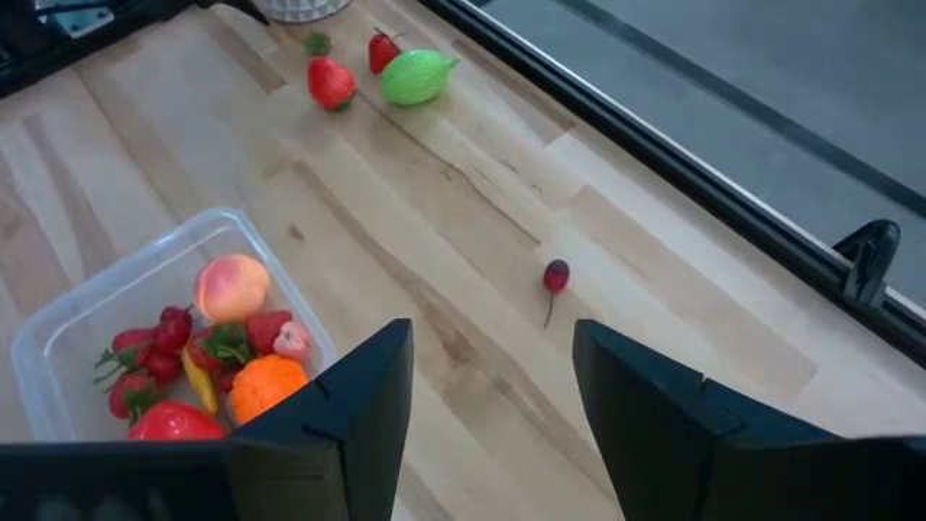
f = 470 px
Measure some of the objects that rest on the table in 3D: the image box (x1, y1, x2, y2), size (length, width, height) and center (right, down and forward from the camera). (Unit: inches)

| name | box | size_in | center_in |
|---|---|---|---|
| green toy fruit | [381, 49, 459, 106] | [3.2, 1.5, 1.6] | [-1.5, -6.8, 18.0] |

